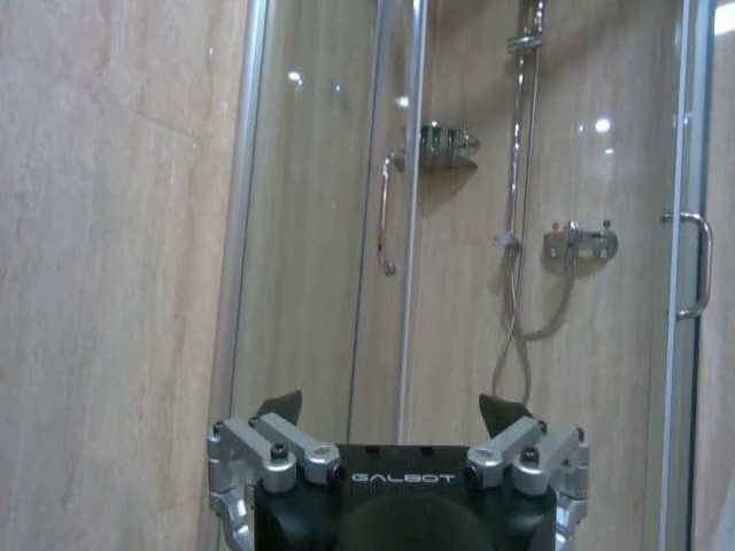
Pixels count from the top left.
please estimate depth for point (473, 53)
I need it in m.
approx. 1.46 m
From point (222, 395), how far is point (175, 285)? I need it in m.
approx. 0.20 m
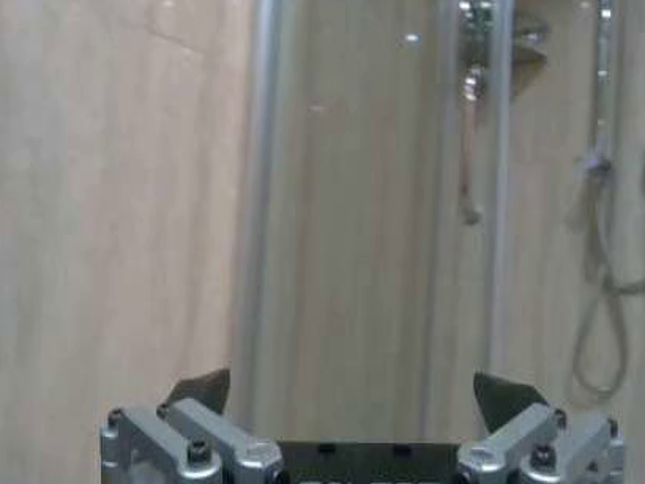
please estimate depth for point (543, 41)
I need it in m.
approx. 1.41 m
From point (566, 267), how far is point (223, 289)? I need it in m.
approx. 0.92 m
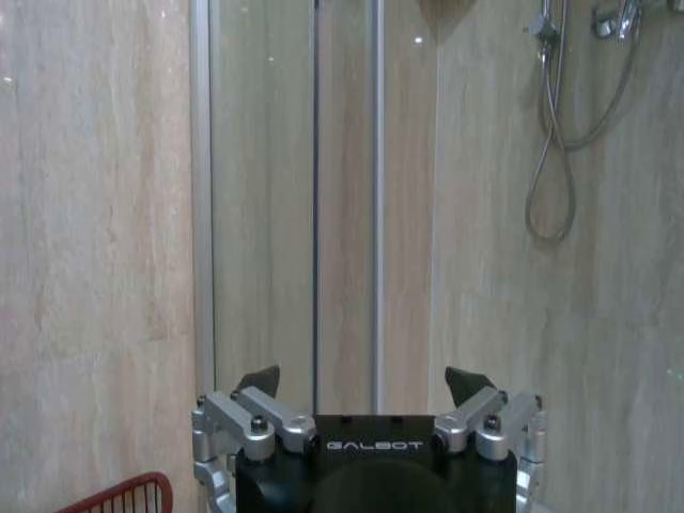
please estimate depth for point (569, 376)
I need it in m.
approx. 0.95 m
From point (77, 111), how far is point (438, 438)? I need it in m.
approx. 0.71 m
